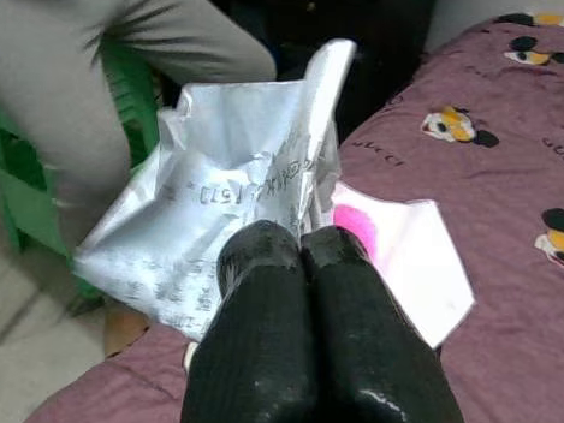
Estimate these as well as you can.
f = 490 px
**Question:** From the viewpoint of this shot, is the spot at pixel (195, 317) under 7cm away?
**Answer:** no

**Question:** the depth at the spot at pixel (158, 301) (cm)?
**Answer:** approximately 13.3cm

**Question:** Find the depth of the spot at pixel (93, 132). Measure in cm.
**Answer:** approximately 71.8cm

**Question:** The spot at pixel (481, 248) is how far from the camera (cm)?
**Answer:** approximately 59.9cm

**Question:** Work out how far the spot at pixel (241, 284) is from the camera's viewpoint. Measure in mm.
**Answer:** approximately 72mm

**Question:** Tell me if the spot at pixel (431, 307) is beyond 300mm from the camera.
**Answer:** yes

